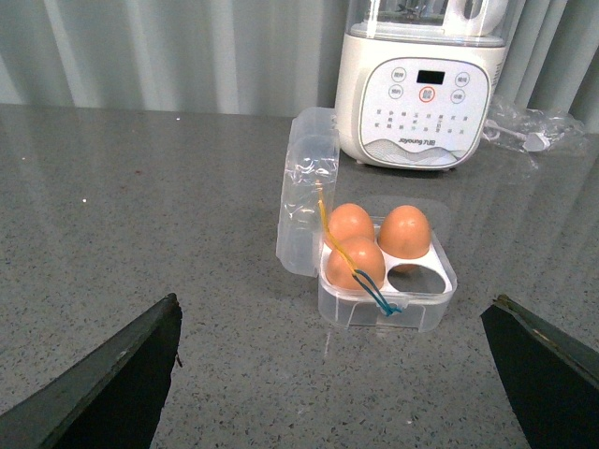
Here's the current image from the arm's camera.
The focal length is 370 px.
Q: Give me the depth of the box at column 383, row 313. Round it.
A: about 11 inches
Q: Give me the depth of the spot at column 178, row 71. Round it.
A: about 28 inches
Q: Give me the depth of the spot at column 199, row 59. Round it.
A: about 27 inches
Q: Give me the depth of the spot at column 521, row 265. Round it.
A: about 14 inches
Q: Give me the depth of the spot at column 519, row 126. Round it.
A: about 26 inches
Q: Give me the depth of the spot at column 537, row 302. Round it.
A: about 12 inches
